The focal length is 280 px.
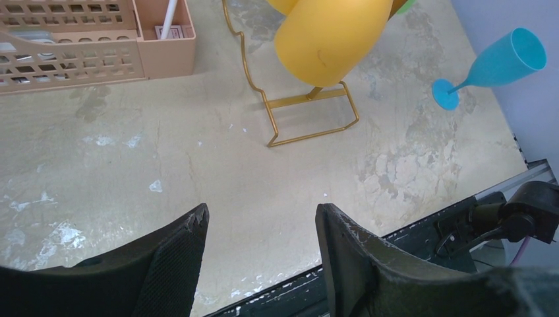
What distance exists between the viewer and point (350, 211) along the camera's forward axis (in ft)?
1.538

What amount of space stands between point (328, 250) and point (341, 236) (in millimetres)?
25

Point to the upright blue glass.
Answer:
(504,61)

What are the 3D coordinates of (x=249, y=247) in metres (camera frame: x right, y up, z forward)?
(-0.049, -0.122, 0.402)

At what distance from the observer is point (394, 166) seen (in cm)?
52.1

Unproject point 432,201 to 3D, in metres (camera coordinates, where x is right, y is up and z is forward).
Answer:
(0.280, -0.076, 0.531)

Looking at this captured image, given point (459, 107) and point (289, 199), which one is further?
point (459, 107)

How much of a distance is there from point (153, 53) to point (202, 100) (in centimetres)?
9.4

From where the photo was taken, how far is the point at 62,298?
0.049 meters

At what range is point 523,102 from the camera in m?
0.671

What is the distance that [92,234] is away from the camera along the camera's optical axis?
344mm

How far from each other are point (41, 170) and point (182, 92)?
202mm

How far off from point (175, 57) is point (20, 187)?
0.243 meters

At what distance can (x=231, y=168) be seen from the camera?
0.421 meters

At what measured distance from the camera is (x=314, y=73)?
263mm

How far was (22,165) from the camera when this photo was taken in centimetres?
33.7

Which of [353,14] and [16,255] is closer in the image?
[353,14]

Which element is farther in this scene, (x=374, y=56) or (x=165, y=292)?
(x=374, y=56)
